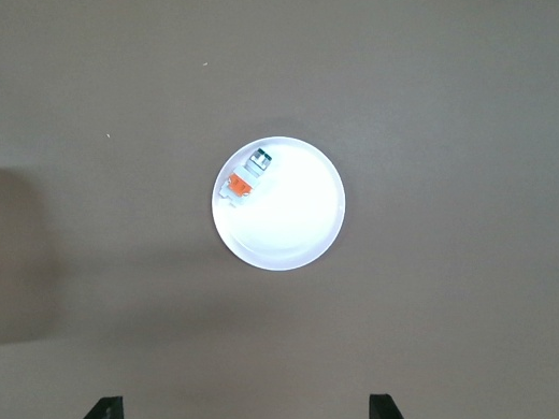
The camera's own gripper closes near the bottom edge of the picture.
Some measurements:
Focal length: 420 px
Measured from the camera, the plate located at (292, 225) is 60 cm away.
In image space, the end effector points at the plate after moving up.
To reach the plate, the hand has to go right.
